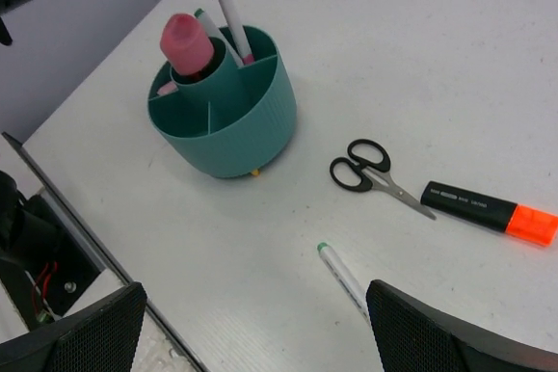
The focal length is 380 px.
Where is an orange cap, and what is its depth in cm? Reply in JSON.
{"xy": [533, 225], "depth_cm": 30.0}
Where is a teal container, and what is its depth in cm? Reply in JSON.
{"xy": [225, 142], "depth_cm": 36.1}
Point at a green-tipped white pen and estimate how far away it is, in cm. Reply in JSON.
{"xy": [327, 252], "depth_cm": 35.9}
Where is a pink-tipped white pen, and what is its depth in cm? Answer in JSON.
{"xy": [235, 26], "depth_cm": 37.0}
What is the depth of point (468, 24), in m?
0.414
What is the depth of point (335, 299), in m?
0.347
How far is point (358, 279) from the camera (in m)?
0.348
